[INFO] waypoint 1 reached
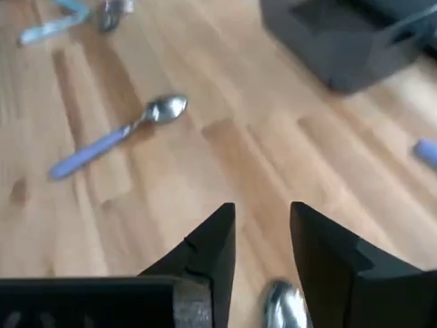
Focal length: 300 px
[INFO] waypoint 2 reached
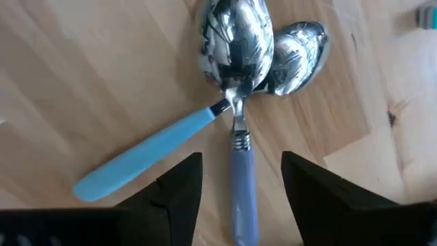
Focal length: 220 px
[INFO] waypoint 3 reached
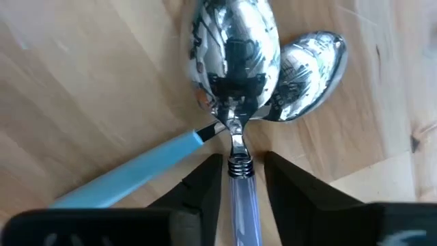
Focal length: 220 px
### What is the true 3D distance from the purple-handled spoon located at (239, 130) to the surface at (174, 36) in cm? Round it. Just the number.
4

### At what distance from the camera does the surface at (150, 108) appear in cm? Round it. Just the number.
10

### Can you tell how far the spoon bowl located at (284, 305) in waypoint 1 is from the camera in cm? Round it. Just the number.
23

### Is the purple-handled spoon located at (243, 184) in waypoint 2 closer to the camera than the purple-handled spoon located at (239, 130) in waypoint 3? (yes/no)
No.

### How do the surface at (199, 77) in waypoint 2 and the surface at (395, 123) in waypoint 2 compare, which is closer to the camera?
surface at (199, 77) in waypoint 2

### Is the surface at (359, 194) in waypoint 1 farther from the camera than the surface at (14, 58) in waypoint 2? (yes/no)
Yes.

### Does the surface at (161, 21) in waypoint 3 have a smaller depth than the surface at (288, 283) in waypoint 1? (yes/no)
Yes.

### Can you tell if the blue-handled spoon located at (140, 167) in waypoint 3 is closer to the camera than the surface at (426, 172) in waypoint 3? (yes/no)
Yes.

